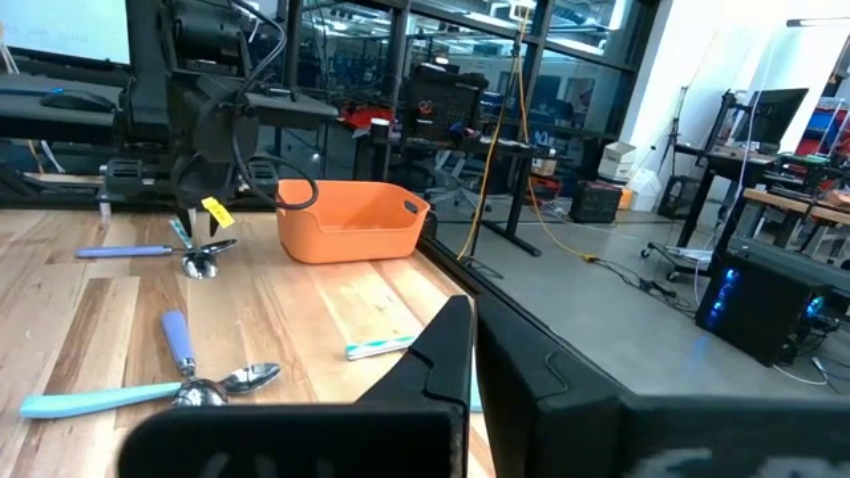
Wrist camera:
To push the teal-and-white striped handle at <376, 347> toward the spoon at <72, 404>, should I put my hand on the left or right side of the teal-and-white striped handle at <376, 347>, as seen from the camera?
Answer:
right
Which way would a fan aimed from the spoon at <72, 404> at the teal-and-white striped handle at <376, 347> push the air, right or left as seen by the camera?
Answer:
right
